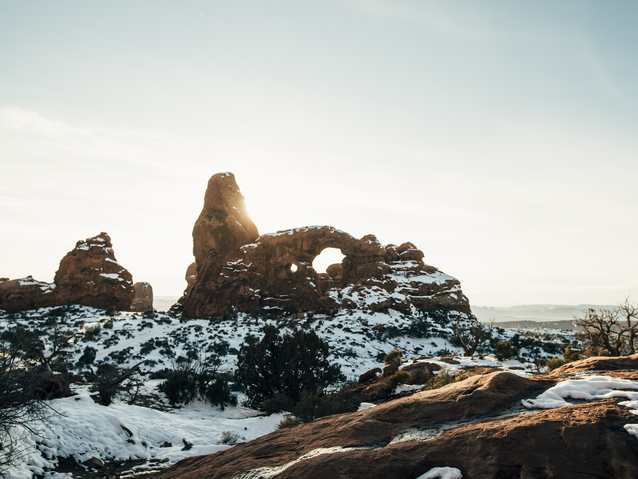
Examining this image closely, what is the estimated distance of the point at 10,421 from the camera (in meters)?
5.86

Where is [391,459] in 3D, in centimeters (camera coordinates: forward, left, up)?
(367, -72, -218)

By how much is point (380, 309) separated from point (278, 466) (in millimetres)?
37797

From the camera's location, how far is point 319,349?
1718cm

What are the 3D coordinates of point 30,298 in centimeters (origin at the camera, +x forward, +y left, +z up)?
(4106, 3164, -650)

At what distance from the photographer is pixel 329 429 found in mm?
5140

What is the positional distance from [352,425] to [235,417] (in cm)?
1017

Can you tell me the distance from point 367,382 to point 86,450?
10.6 metres

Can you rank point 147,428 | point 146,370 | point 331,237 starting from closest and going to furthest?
point 147,428 < point 146,370 < point 331,237

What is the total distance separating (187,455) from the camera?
8.55m

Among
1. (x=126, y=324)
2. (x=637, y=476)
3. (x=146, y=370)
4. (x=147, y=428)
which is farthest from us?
(x=126, y=324)

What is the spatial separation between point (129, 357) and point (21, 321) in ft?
64.8

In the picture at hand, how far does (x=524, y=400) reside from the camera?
470 cm

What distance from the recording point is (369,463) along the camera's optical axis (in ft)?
12.0

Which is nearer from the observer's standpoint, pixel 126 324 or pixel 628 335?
pixel 628 335

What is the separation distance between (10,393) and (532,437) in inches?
281

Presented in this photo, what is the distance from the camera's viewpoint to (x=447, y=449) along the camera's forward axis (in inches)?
147

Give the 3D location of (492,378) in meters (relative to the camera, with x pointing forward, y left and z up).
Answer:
(5.33, -2.50, -2.00)

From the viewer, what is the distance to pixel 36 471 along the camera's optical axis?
257 inches

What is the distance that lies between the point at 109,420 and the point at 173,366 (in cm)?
1041

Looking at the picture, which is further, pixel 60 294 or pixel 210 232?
pixel 210 232

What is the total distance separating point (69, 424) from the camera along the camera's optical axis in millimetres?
8575

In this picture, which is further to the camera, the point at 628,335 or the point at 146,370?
the point at 146,370
